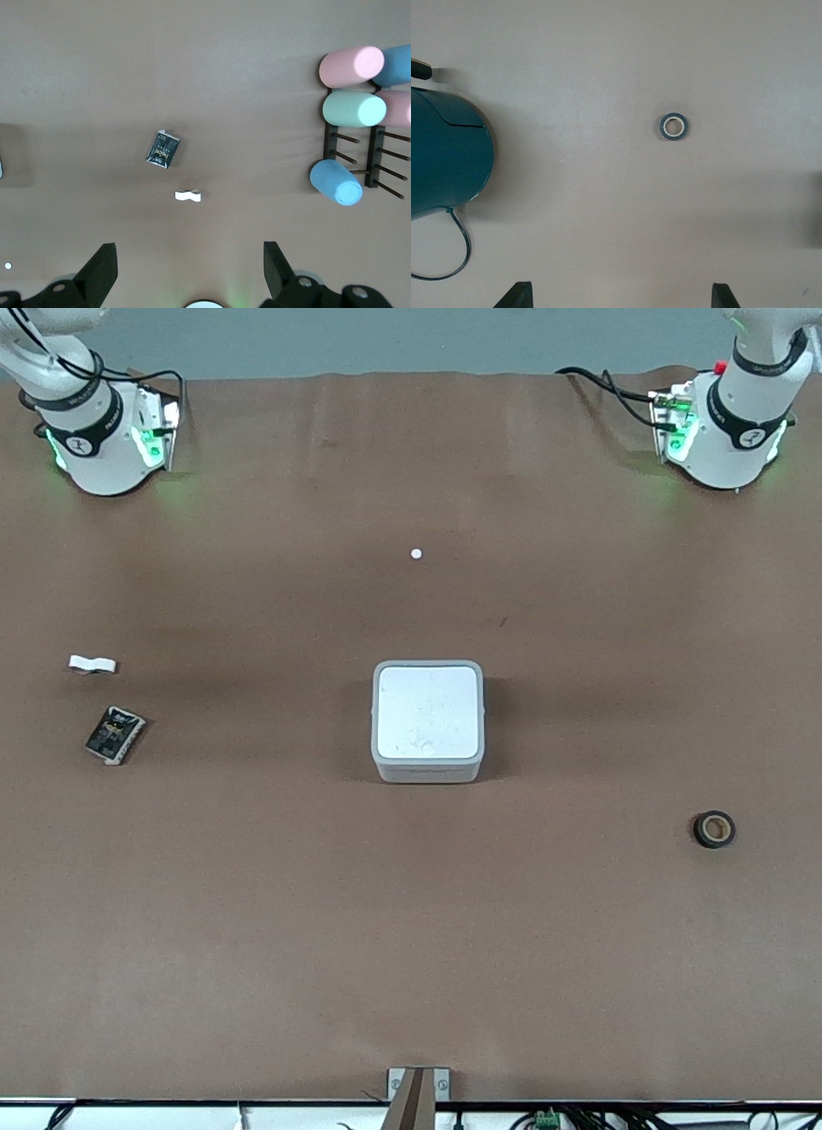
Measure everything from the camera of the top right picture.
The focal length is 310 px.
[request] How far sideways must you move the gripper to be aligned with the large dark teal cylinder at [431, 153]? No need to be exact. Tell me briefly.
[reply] Roughly 30 cm to the left.
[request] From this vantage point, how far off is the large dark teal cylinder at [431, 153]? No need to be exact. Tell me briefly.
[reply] It's roughly 44 cm from the lens.
